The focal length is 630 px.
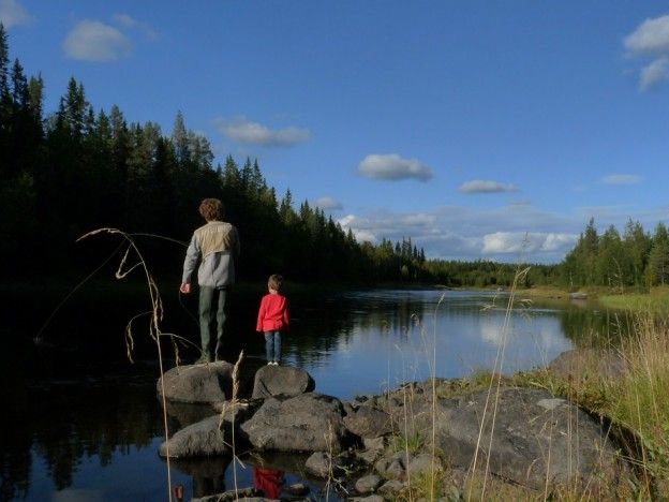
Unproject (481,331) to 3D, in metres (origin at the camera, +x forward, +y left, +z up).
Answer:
(27.21, -6.30, -3.47)

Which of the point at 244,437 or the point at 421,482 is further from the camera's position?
the point at 244,437

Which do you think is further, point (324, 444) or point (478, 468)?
point (324, 444)

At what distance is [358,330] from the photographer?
24.4 meters

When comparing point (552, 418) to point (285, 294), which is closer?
point (552, 418)

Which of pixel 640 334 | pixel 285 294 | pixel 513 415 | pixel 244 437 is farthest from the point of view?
pixel 285 294

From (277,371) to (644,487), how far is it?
6475 mm

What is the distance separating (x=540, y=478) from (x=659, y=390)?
235cm

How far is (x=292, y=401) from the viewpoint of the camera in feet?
27.0

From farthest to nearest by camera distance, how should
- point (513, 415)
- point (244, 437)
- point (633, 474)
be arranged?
point (244, 437), point (513, 415), point (633, 474)

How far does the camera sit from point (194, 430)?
7086 millimetres

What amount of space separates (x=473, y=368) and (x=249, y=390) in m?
3.88

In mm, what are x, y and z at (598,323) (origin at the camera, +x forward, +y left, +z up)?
(31172, -12915, -3540)

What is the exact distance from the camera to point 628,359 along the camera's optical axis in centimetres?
934

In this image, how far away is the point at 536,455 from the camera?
18.9 ft

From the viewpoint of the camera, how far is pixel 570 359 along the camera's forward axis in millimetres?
10750

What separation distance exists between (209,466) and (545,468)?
3.35 metres

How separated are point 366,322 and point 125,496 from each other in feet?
78.4

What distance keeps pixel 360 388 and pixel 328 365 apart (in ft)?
9.63

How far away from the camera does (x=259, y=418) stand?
7.92 meters

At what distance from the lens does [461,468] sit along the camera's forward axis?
6164mm

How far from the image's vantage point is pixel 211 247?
33.9 ft

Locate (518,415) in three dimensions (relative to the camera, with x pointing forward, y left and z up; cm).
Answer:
(627, -181, -162)
